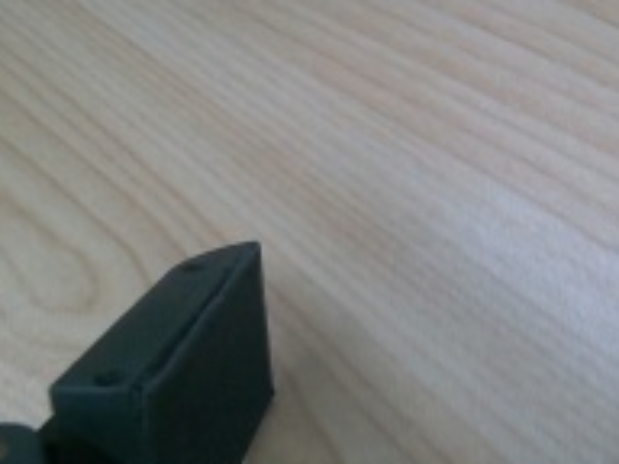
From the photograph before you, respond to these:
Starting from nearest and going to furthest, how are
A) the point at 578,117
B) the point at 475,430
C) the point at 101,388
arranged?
the point at 101,388, the point at 475,430, the point at 578,117

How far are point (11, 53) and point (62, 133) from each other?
27 mm

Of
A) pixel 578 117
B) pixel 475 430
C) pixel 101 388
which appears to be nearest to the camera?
pixel 101 388

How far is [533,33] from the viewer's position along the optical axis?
0.439 feet

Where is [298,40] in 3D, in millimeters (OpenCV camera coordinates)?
(-2, -38, 142)

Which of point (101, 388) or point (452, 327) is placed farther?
point (452, 327)

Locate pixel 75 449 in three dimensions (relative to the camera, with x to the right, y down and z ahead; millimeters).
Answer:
(-20, 19, 67)

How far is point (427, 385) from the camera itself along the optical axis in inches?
4.03

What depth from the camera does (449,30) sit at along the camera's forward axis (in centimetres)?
13.7

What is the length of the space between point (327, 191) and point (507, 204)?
3.1 centimetres

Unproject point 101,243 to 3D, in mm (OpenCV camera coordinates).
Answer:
(-33, 2, 123)

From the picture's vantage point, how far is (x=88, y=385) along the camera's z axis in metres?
0.065

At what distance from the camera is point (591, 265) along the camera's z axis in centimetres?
10.7

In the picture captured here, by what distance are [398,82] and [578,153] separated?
0.037m

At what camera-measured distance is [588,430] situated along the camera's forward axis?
0.094 meters

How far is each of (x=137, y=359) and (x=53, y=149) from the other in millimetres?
77

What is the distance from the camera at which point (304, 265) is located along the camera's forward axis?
11.5 centimetres

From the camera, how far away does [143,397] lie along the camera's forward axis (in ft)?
0.212

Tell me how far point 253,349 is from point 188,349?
0.020 m

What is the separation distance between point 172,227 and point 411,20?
0.062 metres

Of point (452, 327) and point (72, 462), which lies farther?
point (452, 327)

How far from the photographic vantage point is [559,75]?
128mm
